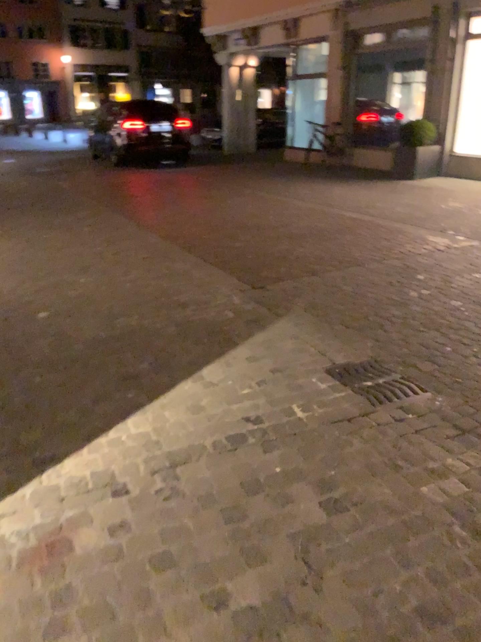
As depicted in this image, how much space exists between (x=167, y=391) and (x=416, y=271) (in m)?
2.74

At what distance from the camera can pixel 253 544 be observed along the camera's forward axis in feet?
5.80

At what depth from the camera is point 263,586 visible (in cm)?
161

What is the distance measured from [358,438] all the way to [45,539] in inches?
51.9

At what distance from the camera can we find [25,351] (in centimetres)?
326

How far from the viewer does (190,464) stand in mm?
2186

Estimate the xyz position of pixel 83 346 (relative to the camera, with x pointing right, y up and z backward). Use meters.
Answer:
(-0.97, -0.20, -3.33)

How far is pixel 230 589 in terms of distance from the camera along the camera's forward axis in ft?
5.25

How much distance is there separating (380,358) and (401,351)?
0.16 metres

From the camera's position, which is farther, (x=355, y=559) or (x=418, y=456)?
(x=418, y=456)

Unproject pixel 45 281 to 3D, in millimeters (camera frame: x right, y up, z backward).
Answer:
(-1678, 285, -4633)

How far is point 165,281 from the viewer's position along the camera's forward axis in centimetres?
461

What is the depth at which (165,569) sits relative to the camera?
1.67 metres

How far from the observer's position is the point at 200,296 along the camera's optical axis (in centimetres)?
424

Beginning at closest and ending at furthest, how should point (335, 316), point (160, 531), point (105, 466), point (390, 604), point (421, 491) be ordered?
point (390, 604) < point (160, 531) < point (421, 491) < point (105, 466) < point (335, 316)

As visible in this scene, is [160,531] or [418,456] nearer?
[160,531]

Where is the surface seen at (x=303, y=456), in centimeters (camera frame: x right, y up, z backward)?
(26, -59, -223)

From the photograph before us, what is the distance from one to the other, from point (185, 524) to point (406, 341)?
6.57 feet

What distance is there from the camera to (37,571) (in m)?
1.66

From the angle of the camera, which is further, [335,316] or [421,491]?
[335,316]

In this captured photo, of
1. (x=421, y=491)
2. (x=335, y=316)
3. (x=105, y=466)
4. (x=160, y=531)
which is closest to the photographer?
(x=160, y=531)

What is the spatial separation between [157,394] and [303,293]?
1.83m

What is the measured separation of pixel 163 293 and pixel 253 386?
5.60ft
